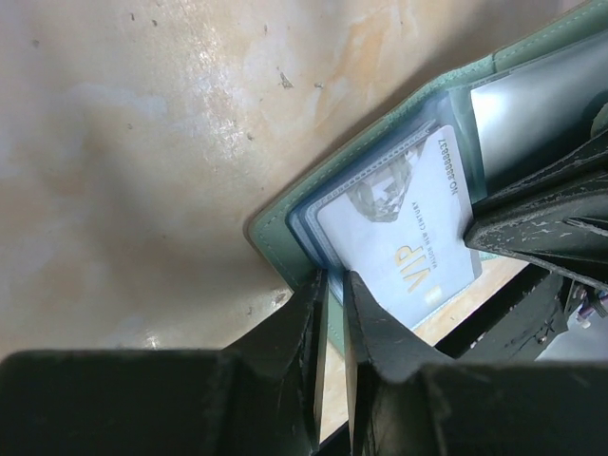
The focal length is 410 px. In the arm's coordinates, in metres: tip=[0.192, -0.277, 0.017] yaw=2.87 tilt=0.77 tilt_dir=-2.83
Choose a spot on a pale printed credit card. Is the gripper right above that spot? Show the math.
Pale printed credit card: at (393, 223)
Spot straight below the gripper: (320, 273)
Offset right in the image ≈ 0.021 m
Offset up in the image ≈ 0.020 m
Image right, in the arm's axes = (cos(yaw), sin(yaw)) = (cos(2.87), sin(2.87)) = (-0.963, 0.268)
Image up, in the arm's axes = (-sin(yaw), cos(yaw)) = (-0.268, -0.963)
Move = offset right · image right + offset up · image up = 0.021 · (-0.963, 0.268) + 0.020 · (-0.268, -0.963) = (-0.026, -0.014) m
New position = tip + move = (0.192, -0.277) + (-0.026, -0.014) = (0.166, -0.291) m
Length of the move = √((-0.026)² + (-0.014)²) = 0.030 m
Lined up (within 0.02 m)? 0.030 ≥ 0.02, so no
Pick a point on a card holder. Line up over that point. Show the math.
Card holder: at (530, 47)
Spot straight below the gripper: (320, 273)
Offset right in the image ≈ 0.078 m
Offset up in the image ≈ 0.077 m
Image right, in the arm's axes = (cos(yaw), sin(yaw)) = (cos(2.87), sin(2.87)) = (-0.963, 0.268)
Image up, in the arm's axes = (-sin(yaw), cos(yaw)) = (-0.268, -0.963)
Move = offset right · image right + offset up · image up = 0.078 · (-0.963, 0.268) + 0.077 · (-0.268, -0.963) = (-0.096, -0.053) m
New position = tip + move = (0.192, -0.277) + (-0.096, -0.053) = (0.096, -0.330) m
Length of the move = √((-0.096)² + (-0.053)²) = 0.110 m
Already lined up (within 0.02 m)? 0.110 ≥ 0.02, so no
